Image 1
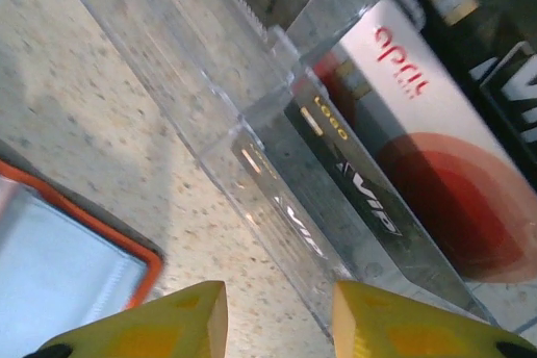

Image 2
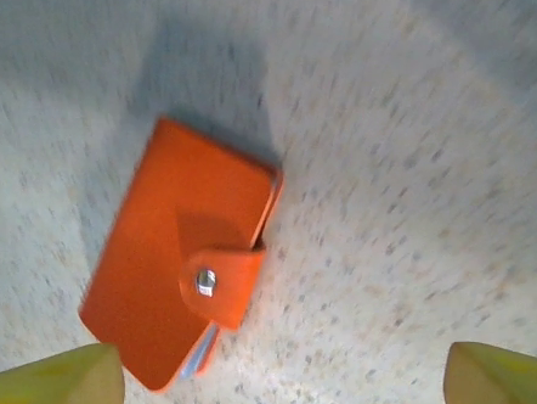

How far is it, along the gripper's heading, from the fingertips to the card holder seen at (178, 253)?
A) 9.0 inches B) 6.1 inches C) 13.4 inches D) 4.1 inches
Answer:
D) 4.1 inches
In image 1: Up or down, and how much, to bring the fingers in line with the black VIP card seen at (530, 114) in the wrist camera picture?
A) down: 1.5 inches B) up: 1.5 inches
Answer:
B) up: 1.5 inches
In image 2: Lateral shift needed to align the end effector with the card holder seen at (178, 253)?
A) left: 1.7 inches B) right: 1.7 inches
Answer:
A) left: 1.7 inches
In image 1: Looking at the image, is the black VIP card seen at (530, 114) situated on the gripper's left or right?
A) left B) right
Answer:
B) right
